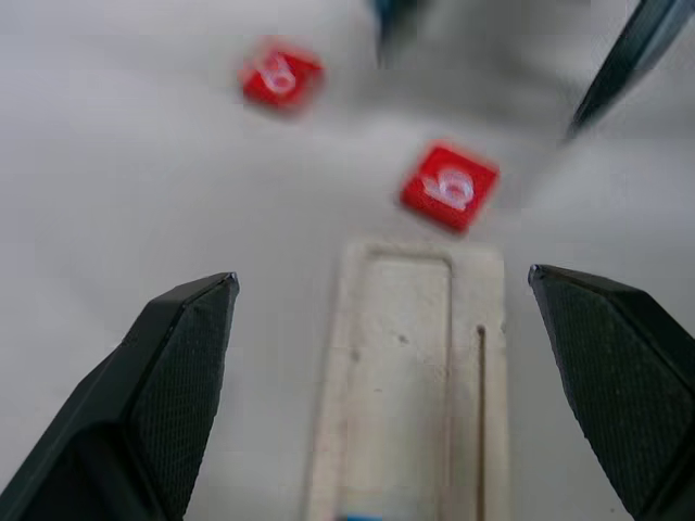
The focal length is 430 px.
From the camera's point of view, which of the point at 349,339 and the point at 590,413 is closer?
the point at 590,413

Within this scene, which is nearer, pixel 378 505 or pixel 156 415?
pixel 156 415

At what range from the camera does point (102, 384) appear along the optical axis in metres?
0.061

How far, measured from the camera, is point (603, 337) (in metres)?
0.075

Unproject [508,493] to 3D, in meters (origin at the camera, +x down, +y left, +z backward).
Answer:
(0.071, -0.049, -0.128)

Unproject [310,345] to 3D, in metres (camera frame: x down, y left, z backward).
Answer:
(0.030, 0.013, -0.151)

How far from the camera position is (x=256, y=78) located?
0.200 metres

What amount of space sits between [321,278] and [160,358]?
99 millimetres

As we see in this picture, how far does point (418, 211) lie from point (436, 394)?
72 millimetres

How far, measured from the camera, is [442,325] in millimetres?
152

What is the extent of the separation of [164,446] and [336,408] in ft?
0.273

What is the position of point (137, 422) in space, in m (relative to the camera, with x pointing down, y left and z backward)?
(0.022, 0.029, -0.058)

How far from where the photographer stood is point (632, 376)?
68 millimetres

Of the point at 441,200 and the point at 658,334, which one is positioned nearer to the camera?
the point at 658,334

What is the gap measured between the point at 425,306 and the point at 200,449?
97 mm

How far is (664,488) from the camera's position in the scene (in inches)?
2.43

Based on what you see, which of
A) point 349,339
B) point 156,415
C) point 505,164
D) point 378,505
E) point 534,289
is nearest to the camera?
point 156,415

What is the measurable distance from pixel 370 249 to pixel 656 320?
0.106m

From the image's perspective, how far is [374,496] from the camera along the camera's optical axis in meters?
0.130

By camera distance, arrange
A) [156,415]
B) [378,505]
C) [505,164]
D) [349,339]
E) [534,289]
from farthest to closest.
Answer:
[505,164], [349,339], [378,505], [534,289], [156,415]

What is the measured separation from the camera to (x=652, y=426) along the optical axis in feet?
0.209

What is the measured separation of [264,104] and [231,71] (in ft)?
0.092

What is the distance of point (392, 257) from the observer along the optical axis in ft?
0.537
